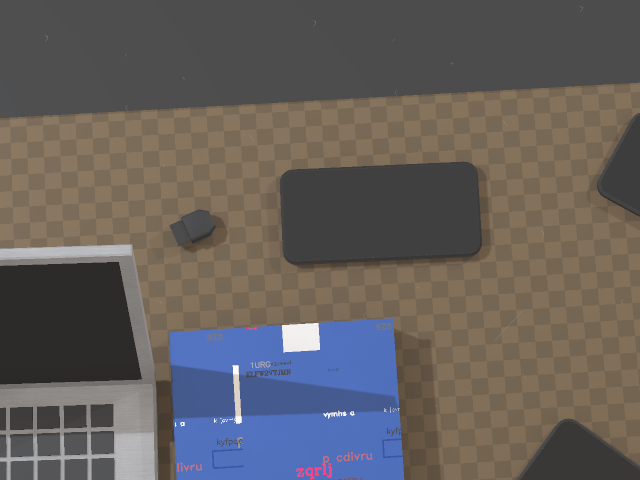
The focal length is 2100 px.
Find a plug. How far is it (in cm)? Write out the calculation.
Location: (193, 227)
Edge pixels: (174, 236), (212, 219)
Span in the image = sqrt((212 - 174)**2 + (236 - 219)**2) = 42 px
Physical span ~ 3.0 cm
Depth = focal length * physical span / span in the image = 2100 * 3.0 / 42 = 150.0 cm
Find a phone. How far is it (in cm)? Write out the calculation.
Location: (380, 213)
Edge pixels: (281, 217), (479, 208)
Span in the image = sqrt((479 - 281)**2 + (217 - 208)**2) = 198 px
Physical span ~ 14.3 cm
Depth = focal length * physical span / span in the image = 2100 * 14.3 / 198 = 151.7 cm
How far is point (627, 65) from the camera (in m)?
2.405
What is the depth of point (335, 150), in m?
1.534
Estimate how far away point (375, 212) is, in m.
1.518
